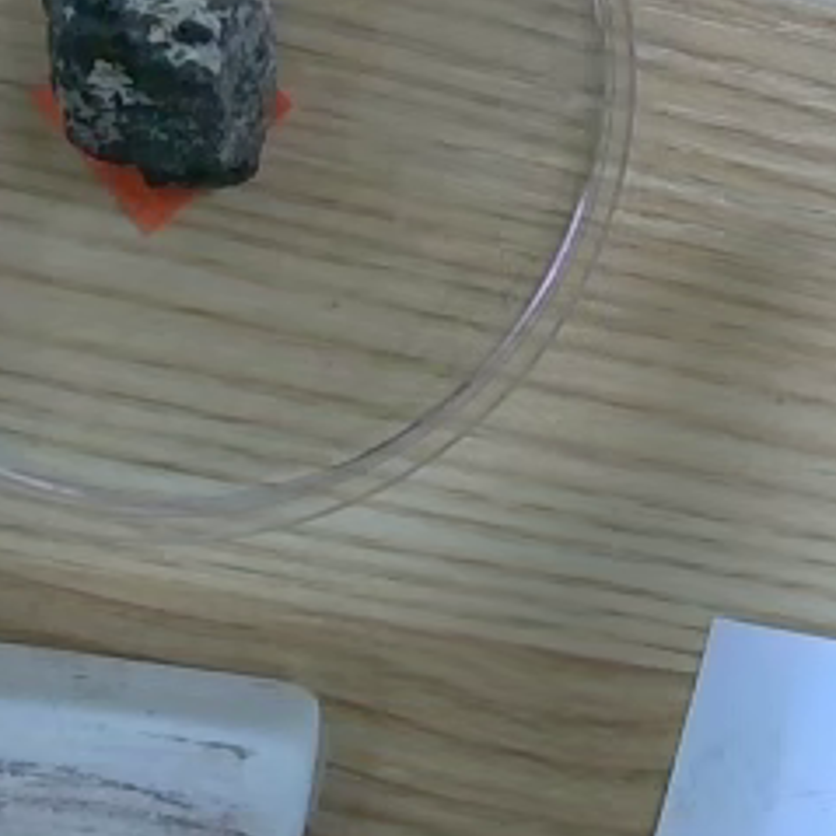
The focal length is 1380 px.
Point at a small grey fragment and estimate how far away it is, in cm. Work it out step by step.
Location: (159, 47)
Endpoints: (50, 64), (274, 64)
Size in the image = 274 − 50 = 224 px
Physical size ≈ 2.1 cm
Depth = focal length × physical size / size in the image = 1380 × 2.1 / 224 = 12.9 cm
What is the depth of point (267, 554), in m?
0.154
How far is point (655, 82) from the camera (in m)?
0.149
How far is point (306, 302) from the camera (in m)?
0.149
